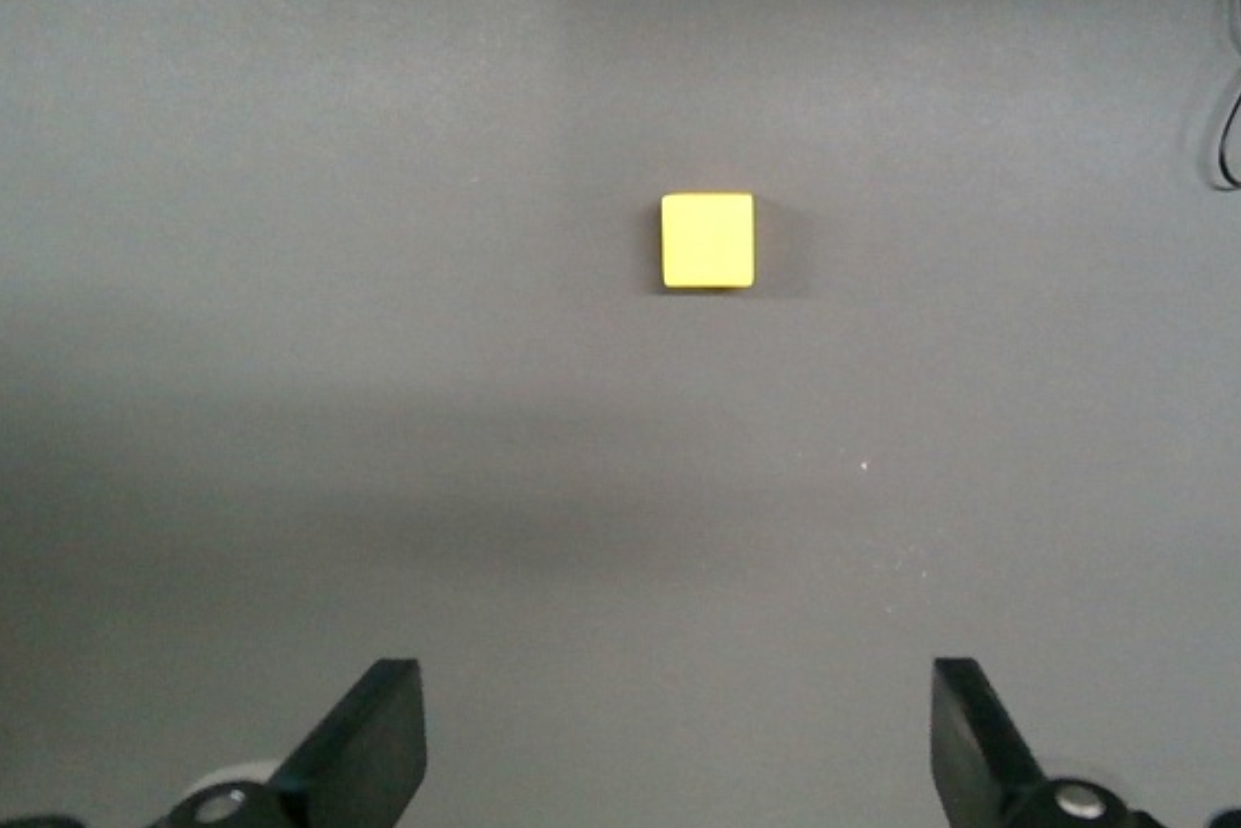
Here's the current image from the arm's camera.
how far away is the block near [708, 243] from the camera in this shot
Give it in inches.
approximately 18.6 in

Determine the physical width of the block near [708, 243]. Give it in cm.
approximately 5.1 cm

